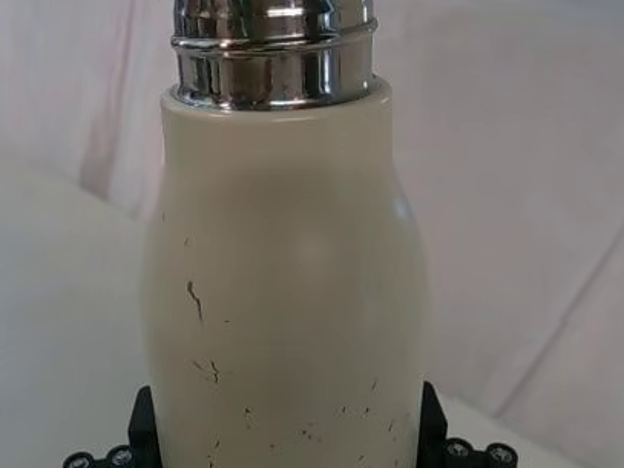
the surface at (276, 59) camera range - 4.3 inches
estimated depth of the surface at (581, 438) - 20.4 inches
the surface at (379, 223) observed depth - 4.9 inches
the surface at (541, 266) depth estimate - 19.7 inches
